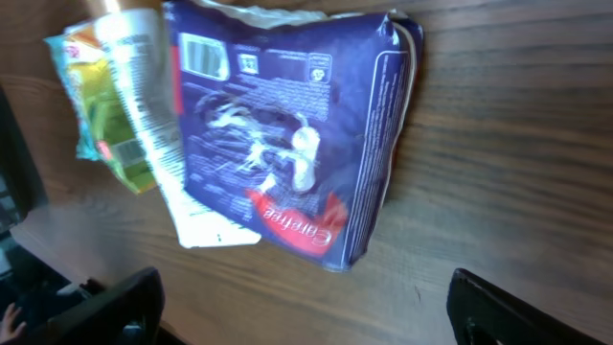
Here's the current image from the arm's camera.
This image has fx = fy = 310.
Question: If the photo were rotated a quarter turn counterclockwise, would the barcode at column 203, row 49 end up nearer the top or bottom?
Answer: bottom

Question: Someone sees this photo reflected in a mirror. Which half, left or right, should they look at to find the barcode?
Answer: right

